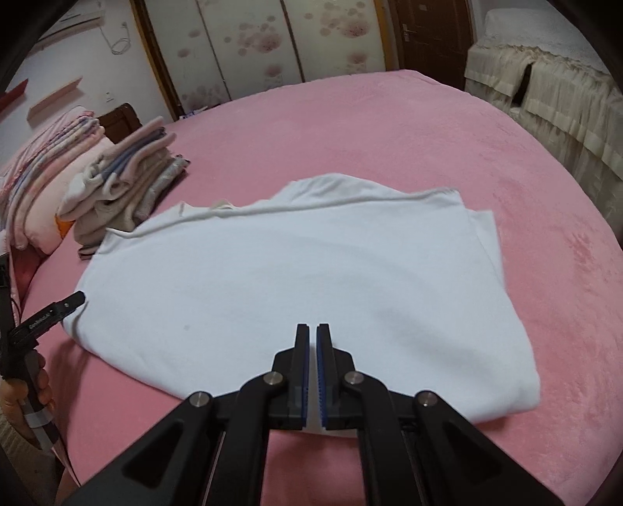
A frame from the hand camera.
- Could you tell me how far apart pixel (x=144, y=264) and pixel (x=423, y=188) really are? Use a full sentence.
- Going straight from pixel (x=144, y=264) to pixel (x=423, y=188) covers 32.7 centimetres.
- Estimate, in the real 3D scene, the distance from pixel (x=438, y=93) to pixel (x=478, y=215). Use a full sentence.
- The segment joining pixel (x=438, y=93) and pixel (x=478, y=215) has a length of 58.5 centimetres.
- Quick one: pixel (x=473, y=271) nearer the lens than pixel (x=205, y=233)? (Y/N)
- Y
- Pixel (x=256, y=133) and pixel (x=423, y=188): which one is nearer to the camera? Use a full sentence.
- Looking at pixel (x=256, y=133) and pixel (x=423, y=188), the camera sits closer to pixel (x=423, y=188).
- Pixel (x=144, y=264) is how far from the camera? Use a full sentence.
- The camera sees pixel (x=144, y=264) at a depth of 23.5 centimetres.
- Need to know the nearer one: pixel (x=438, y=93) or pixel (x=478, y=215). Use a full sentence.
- Comparing pixel (x=438, y=93) with pixel (x=478, y=215), the nearer to the camera is pixel (x=478, y=215).
